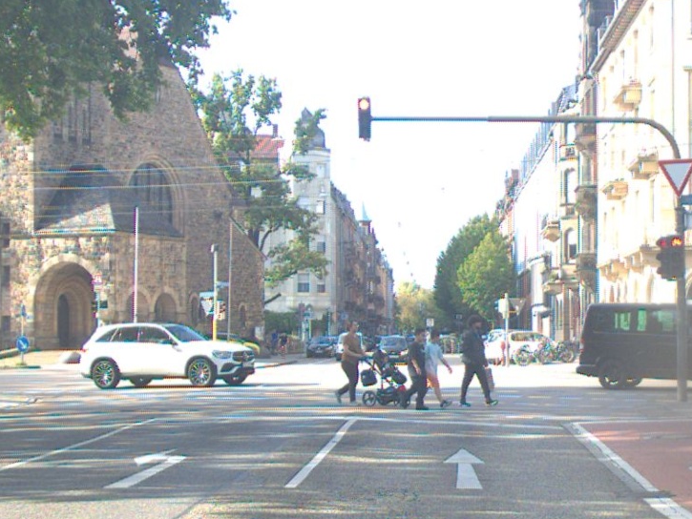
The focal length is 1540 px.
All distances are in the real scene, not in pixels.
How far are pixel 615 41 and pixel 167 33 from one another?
47.9 meters

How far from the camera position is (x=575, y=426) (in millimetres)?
23192

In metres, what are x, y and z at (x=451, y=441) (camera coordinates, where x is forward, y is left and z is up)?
(20.30, -1.39, -2.29)

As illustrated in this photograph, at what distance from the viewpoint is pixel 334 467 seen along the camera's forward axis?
656 inches

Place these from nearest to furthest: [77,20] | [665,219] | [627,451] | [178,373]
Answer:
[627,451], [77,20], [178,373], [665,219]

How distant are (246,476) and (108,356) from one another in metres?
26.1

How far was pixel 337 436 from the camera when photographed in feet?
68.6

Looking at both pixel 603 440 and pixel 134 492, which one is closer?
pixel 134 492

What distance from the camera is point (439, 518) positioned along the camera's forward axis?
473 inches

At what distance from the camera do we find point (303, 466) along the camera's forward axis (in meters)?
16.6

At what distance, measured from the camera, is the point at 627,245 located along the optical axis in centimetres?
6534

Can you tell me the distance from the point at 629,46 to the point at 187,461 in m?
57.5

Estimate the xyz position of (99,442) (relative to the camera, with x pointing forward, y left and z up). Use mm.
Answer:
(21590, 3360, -2396)

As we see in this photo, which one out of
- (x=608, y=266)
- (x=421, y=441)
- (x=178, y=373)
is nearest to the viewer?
(x=421, y=441)

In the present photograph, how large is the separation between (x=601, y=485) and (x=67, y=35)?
22757 millimetres

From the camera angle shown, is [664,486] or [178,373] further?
[178,373]

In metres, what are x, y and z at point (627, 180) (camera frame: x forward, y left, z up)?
(72.25, -13.30, 3.58)

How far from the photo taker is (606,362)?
3572 centimetres

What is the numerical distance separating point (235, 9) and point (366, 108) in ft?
10.9

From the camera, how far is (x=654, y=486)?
14868mm

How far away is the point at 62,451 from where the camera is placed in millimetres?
19798

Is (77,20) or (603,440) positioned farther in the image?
(77,20)

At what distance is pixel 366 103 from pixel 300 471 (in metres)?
17.7
